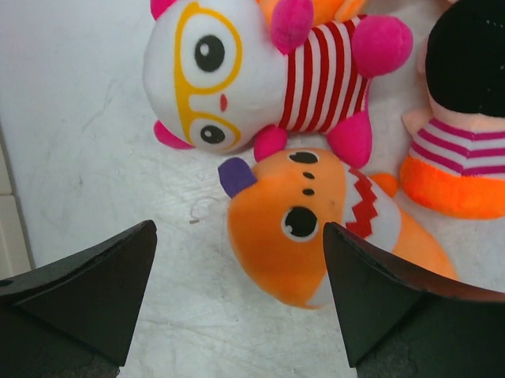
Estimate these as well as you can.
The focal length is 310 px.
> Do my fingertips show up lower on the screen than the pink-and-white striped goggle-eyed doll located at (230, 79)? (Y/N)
Y
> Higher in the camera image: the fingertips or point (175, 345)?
the fingertips
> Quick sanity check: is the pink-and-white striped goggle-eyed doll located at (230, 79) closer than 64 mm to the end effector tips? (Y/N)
N
